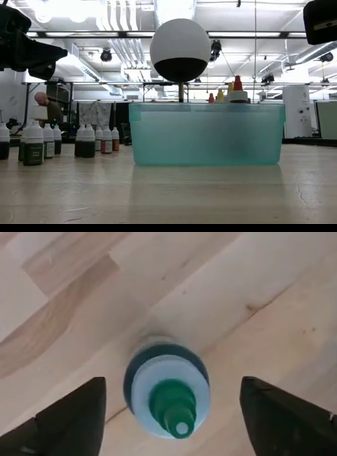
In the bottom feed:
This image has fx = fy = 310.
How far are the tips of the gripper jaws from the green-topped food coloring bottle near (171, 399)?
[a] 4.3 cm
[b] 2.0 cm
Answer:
[b]
